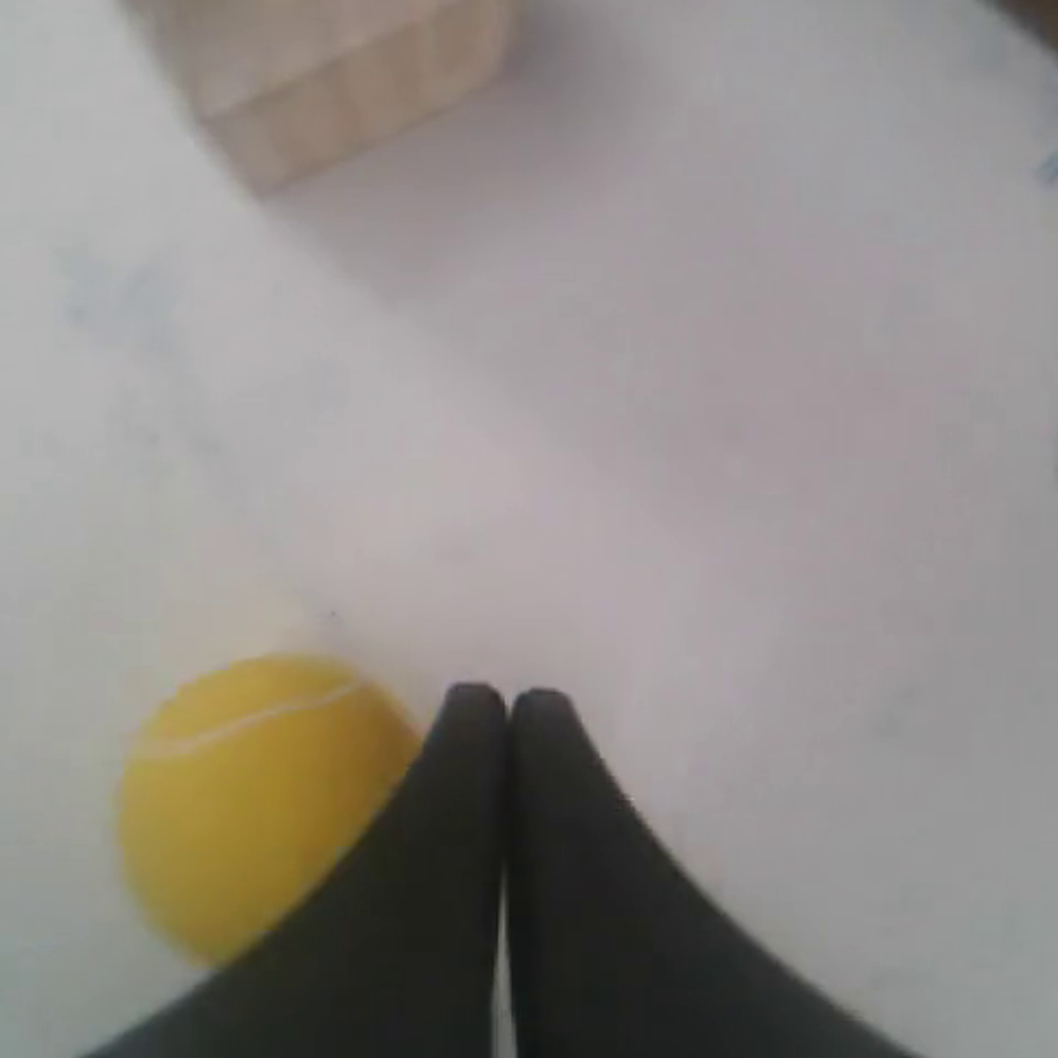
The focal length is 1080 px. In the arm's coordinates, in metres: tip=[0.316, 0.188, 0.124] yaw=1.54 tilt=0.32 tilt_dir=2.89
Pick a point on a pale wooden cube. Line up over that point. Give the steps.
Pale wooden cube: pixel (347, 76)
Where the gripper would land: (458, 606)
Error right in the picture ≈ -0.022 m
Error up in the picture ≈ 0.094 m
Picture right, in the arm's axes = (cos(yaw), sin(yaw)) = (cos(1.54), sin(1.54)) = (0.031, 1.000)
Picture up, in the arm's axes = (-sin(yaw), cos(yaw)) = (-1.000, 0.031)
Move = error right × picture right + error up × picture up = -0.022 × (0.031, 1.000) + 0.094 × (-1.000, 0.031) = (-0.095, -0.019) m
Goal = tip + move = (0.316, 0.188) + (-0.095, -0.019) = (0.221, 0.169) m
Length of the move = √((-0.095)² + (-0.019)²) = 0.097 m
Lined up before the move (within 0.02 m)? 0.097 ≥ 0.02, so no
